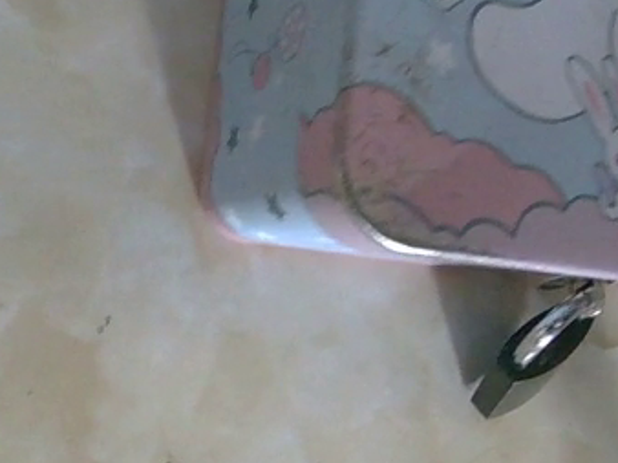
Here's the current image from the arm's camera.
If this image were split down the middle into two tiles, which tile would hold the padlock @ 532,350, left or right?
=> right
In a horizontally flipped print of this photo, which half, left or right, should you tell a friend to check for the padlock @ 532,350?
=> left
